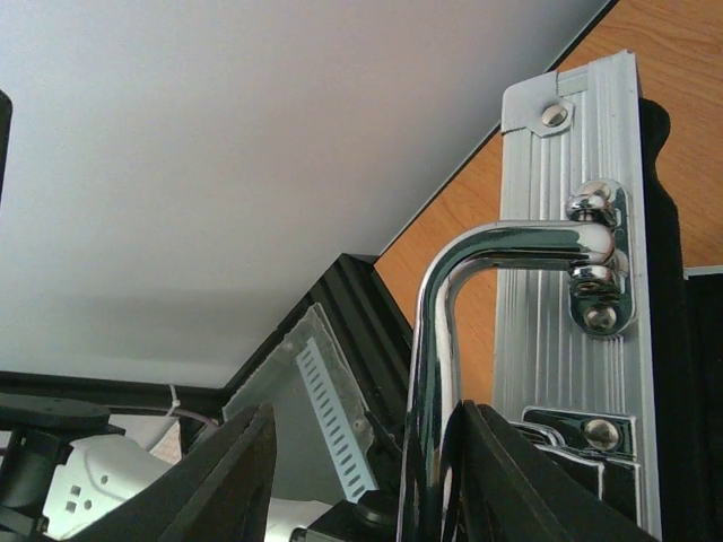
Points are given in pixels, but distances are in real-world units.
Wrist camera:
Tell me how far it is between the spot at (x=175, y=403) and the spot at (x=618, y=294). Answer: About 22.2 inches
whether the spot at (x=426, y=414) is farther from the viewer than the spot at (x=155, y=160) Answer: No
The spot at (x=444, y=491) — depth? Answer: About 3.3 inches
